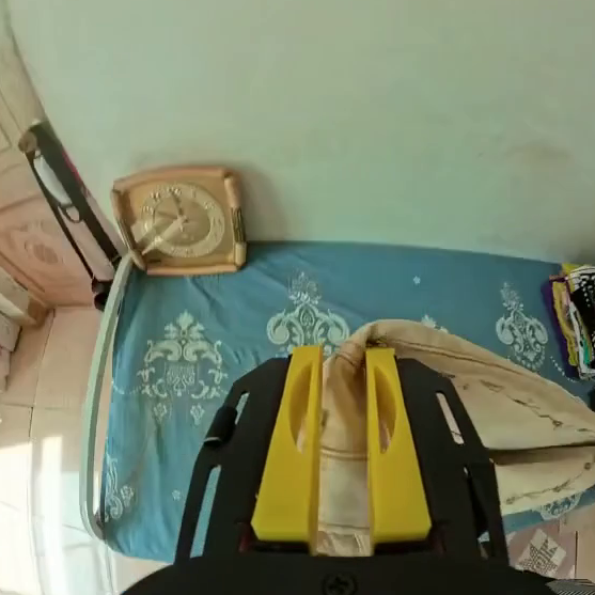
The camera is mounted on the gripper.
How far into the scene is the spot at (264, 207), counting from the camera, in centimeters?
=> 111.3
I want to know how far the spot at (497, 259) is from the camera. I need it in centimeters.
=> 124.5
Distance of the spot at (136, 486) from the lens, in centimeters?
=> 78.2
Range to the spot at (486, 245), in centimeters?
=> 120.8
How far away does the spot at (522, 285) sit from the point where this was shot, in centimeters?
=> 117.3
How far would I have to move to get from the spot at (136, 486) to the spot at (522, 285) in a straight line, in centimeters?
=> 179.7
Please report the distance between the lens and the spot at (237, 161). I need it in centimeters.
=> 93.1
